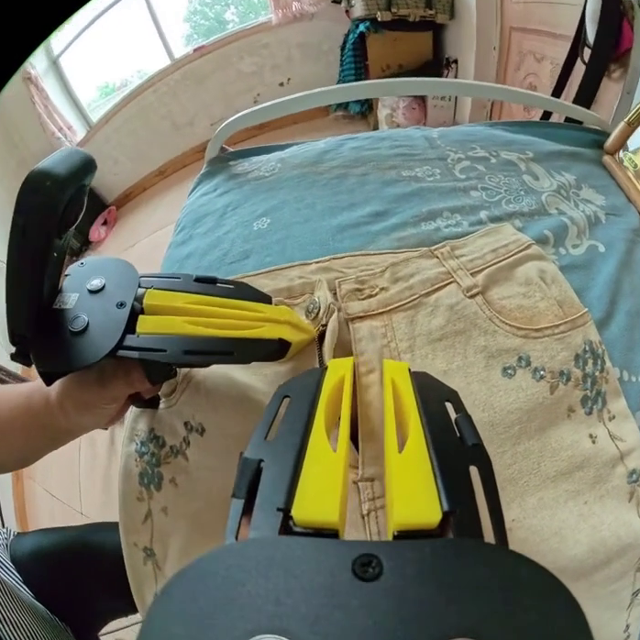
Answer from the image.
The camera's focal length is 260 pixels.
Could you estimate how far the point at (467, 341) is from the camera?
Answer: Maybe 19.7 cm.
Do you think the point at (410, 510) or the point at (413, 325) is closer to the camera?
Answer: That would be the point at (410, 510).
how far is the point at (413, 325) from the point at (506, 224) in real life
Answer: It's about 18.7 cm.
What's the spatial distance between the point at (208, 211) and the point at (555, 263)?
Answer: Just about 53.0 cm.
Give me the direct distance from the point at (467, 341) to the point at (379, 449).
Answer: ~11.9 cm
